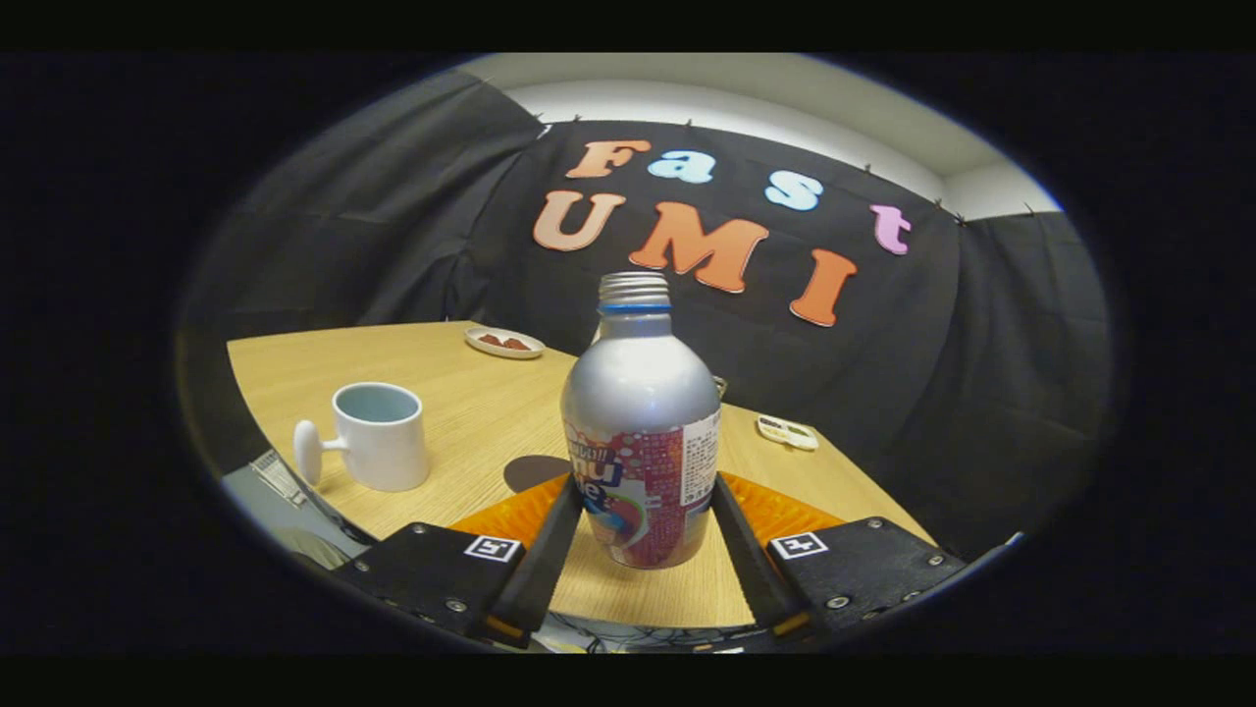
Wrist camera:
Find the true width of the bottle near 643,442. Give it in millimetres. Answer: That'd be about 62 millimetres.
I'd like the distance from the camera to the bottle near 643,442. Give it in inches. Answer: About 4.2 inches.
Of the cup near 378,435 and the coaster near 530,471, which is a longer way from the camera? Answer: the coaster
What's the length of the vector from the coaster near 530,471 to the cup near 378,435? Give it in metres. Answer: I'd say 0.187 metres.
